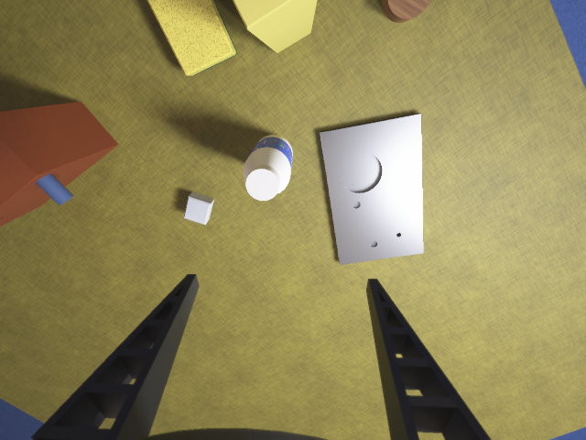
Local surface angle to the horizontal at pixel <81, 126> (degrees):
90
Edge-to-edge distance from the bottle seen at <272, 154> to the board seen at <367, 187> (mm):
36
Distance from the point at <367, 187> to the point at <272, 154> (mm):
152
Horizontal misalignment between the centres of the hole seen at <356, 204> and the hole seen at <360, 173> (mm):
42
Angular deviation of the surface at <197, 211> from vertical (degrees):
90
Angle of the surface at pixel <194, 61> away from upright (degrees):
90
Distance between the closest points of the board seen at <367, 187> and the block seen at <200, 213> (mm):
149
